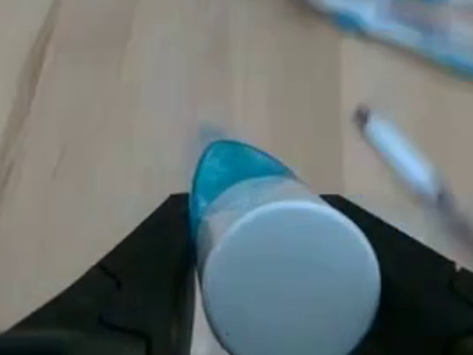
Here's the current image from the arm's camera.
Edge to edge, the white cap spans 2.3 centimeters.
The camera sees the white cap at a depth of 7.3 centimeters.
